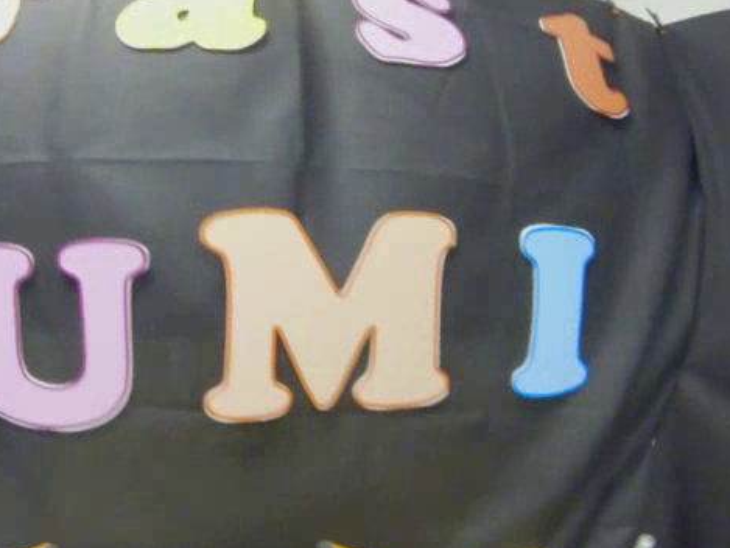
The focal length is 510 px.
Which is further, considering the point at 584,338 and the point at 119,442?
the point at 584,338

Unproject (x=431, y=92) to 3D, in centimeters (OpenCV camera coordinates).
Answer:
(12.5, -32.9, 77.1)

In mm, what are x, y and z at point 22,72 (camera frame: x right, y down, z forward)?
(-466, -377, 586)

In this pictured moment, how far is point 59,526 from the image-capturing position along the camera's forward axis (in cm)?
53.2

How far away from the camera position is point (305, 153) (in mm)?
691

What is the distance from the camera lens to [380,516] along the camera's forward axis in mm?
693

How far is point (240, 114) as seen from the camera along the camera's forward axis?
0.668 m

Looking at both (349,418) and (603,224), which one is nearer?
(349,418)

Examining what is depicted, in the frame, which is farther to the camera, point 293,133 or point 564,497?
point 564,497

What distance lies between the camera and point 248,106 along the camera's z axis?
67.3 centimetres

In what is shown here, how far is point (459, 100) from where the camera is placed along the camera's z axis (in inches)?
30.99

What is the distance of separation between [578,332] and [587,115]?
46.2cm

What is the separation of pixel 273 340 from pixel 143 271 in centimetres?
19.5

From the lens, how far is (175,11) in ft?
2.201

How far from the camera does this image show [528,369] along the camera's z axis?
0.790 metres

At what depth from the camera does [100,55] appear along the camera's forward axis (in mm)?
624

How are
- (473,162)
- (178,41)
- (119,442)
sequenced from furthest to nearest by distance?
1. (473,162)
2. (178,41)
3. (119,442)

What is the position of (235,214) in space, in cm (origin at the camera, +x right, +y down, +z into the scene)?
(-16.2, -9.1, 64.1)

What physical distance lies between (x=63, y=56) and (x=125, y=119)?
6.87 inches

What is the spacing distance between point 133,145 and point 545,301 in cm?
67.1

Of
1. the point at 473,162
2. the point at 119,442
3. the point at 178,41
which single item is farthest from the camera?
the point at 473,162

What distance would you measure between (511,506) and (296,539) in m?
0.381

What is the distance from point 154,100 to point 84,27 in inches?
8.22
